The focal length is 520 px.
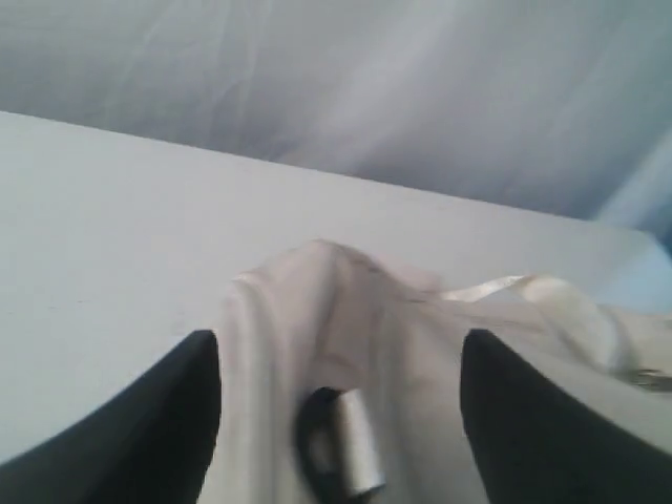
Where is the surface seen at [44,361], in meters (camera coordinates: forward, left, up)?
(0.369, 0.205, -0.094)

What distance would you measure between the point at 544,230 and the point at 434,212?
0.647 feet

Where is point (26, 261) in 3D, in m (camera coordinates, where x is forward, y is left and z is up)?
(0.426, 0.251, -0.027)

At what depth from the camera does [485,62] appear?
0.65 m

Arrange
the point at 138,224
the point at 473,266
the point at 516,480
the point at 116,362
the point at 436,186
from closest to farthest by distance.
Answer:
the point at 516,480, the point at 116,362, the point at 138,224, the point at 473,266, the point at 436,186

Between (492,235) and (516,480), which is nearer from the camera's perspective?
(516,480)

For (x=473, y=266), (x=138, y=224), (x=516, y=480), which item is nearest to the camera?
(x=516, y=480)

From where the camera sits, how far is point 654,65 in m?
0.70

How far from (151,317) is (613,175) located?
780mm

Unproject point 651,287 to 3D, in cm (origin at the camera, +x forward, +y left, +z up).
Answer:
(76.8, -46.6, -8.6)

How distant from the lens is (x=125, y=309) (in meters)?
0.42

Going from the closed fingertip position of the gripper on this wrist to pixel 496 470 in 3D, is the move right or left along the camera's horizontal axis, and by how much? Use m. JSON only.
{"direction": "right", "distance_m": 0.029}

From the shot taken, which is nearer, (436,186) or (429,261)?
(429,261)

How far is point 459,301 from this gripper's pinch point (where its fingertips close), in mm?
418

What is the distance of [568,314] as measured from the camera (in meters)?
0.48

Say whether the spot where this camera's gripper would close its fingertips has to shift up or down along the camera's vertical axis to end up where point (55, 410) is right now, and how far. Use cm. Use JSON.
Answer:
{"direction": "down", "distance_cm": 8.9}

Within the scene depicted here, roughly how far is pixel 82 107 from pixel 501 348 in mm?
650

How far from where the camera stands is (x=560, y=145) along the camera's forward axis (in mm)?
791

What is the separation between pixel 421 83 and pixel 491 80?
0.09 metres

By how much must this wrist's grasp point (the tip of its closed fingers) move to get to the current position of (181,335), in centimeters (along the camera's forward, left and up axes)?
(30.1, 12.6, -5.5)

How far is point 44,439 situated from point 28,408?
3.0 centimetres

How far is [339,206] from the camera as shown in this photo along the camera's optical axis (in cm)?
64.1

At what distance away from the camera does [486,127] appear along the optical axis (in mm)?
737

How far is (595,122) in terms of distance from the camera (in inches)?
30.20

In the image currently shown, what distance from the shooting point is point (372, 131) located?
711 millimetres

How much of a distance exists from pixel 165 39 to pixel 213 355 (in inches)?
22.07
